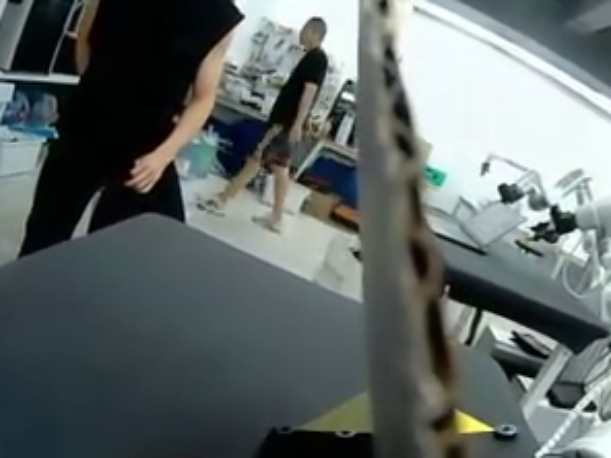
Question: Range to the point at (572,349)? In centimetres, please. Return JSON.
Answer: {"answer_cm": 126}

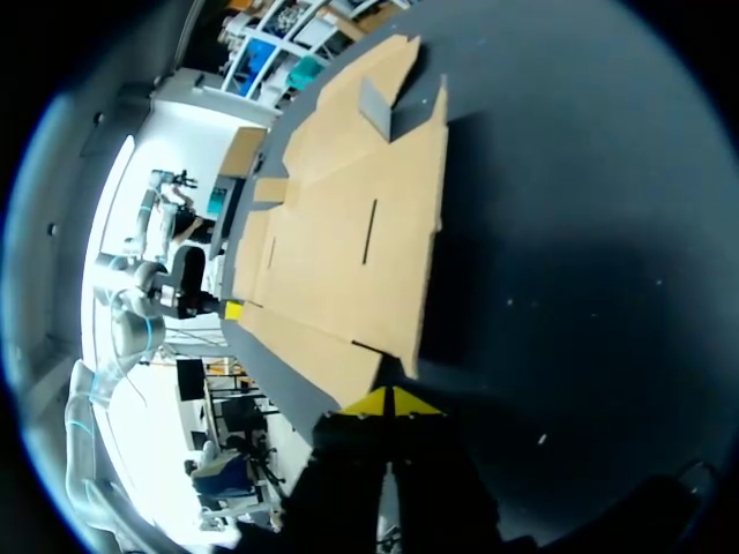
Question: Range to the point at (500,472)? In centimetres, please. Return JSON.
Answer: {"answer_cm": 7}

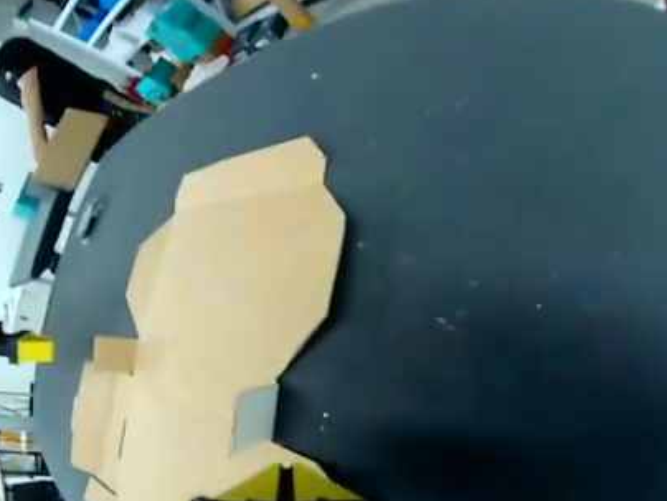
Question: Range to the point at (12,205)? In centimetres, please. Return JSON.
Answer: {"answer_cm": 200}

